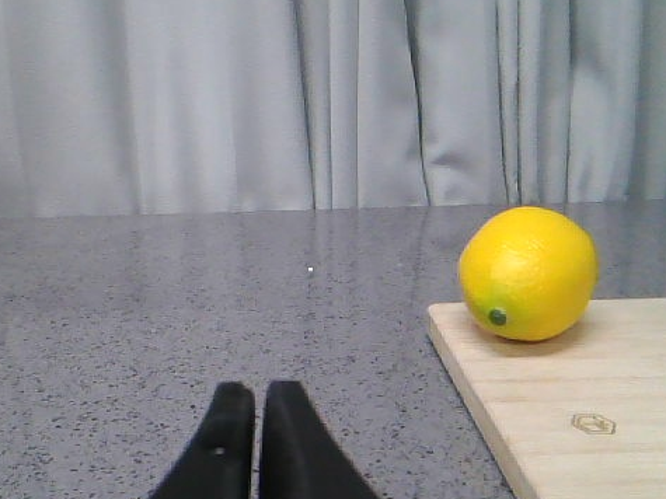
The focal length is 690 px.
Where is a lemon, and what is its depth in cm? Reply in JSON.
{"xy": [526, 272], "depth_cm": 34.6}
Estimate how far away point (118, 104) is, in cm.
73.7
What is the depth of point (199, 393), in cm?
37.2
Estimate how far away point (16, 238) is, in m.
0.68
